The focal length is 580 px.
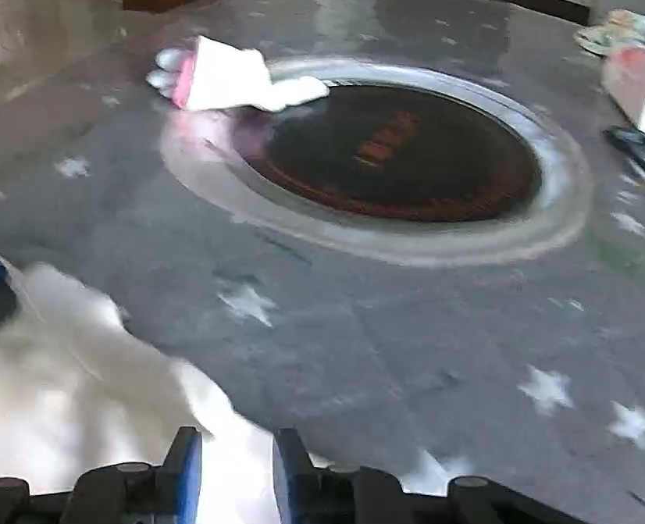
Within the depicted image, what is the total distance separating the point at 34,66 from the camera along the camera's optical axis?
96.25 inches

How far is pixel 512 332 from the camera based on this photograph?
271mm

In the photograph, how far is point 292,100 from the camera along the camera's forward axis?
1.512 feet

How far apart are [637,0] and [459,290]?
4.14 m

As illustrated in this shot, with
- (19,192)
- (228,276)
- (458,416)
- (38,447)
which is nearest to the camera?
(38,447)

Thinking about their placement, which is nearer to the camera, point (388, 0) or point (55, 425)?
point (55, 425)

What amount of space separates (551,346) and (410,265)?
8.6 centimetres

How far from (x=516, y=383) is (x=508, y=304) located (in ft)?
0.18

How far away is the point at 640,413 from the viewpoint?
0.23m

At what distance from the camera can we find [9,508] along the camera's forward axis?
0.217ft

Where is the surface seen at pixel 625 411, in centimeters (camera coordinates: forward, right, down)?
(23.6, 14.2, 6.5)

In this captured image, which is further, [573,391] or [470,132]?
[470,132]

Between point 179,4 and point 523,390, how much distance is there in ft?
11.64

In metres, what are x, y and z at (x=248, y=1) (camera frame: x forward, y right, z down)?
(0.736, -0.091, -0.358)

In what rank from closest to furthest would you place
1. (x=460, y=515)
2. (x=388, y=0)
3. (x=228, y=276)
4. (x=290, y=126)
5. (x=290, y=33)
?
(x=460, y=515), (x=228, y=276), (x=290, y=126), (x=290, y=33), (x=388, y=0)

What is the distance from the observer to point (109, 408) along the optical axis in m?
0.17

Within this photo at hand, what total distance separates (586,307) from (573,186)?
137mm

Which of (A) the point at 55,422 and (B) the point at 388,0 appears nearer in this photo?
(A) the point at 55,422

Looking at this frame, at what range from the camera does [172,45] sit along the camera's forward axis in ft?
1.90

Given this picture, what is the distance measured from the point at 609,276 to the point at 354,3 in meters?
0.58

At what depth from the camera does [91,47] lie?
2.64 metres

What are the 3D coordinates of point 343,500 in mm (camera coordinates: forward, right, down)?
(93, 4, 40)

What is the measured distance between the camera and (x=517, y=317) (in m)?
0.28
